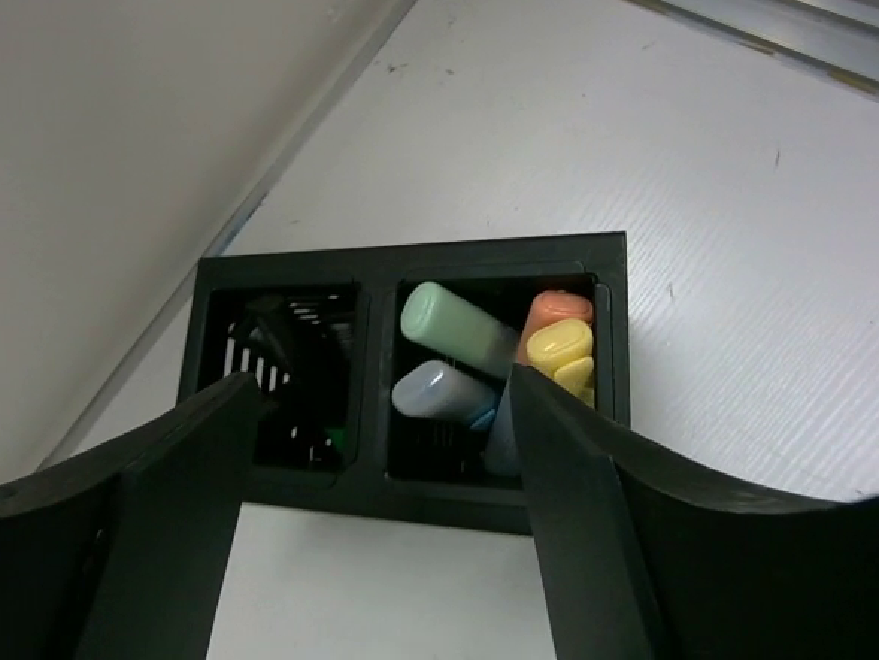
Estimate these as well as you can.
Operator: you're the gripper. is the metal rail @ column 700, row 3 less than 20 centimetres from your fingertips? True or false?
Robot: false
